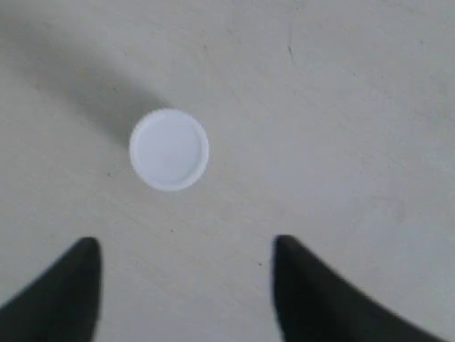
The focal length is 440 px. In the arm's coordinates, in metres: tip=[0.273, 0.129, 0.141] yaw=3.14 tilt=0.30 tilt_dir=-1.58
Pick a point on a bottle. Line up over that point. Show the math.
Bottle: pixel (168, 149)
Going straight down, the gripper lands at: (184, 188)
Offset right in the image ≈ -0.008 m
Offset up in the image ≈ 0.028 m
Image right, in the arm's axes = (cos(yaw), sin(yaw)) = (cos(3.14), sin(3.14)) = (-1.000, 0.002)
Image up, in the arm's axes = (-sin(yaw), cos(yaw)) = (-0.002, -1.000)
Move = offset right · image right + offset up · image up = -0.008 · (-1.000, 0.002) + 0.028 · (-0.002, -1.000) = (0.008, -0.028) m
New position = tip + move = (0.273, 0.129) + (0.008, -0.028) = (0.281, 0.101) m
Length of the move = √(0.008² + (-0.028)²) = 0.029 m
Already lined up (within 0.02 m)? 0.029 ≥ 0.02, so no
